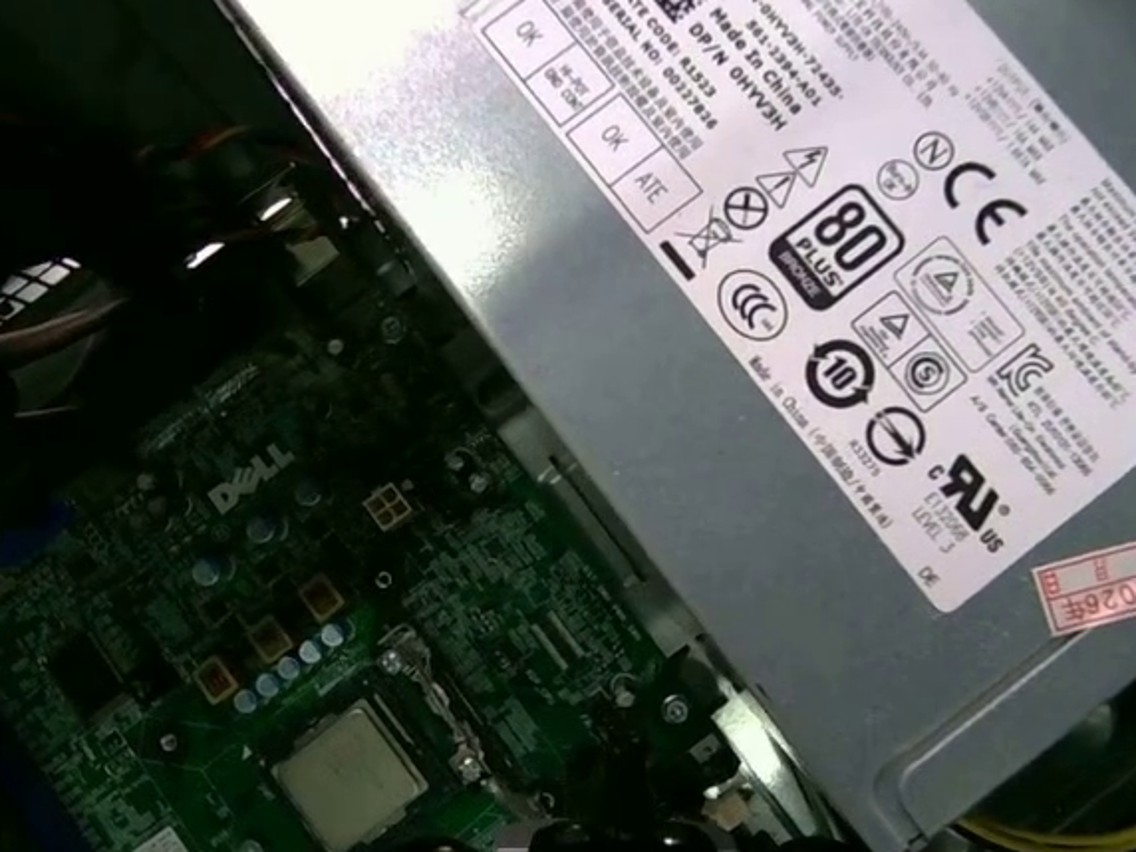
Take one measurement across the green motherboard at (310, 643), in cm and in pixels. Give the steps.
True size: about 15.9 cm
Edges: (78, 823), (528, 476)
Size in the image = sqrt((528 - 78)^2 + (823 - 476)^2) = 568 px
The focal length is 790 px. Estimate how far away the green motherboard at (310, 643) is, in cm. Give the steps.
Distance = focal length * true size / size in the image = 790 * 15.9 / 568 = 22.1 cm
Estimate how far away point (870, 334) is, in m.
0.079
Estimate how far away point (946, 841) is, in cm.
22.0
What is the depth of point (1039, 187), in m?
0.080
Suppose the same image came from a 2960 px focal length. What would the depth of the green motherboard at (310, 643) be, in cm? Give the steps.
Distance = focal length * true size / size in the image = 2960 * 15.9 / 568 = 82.9 cm
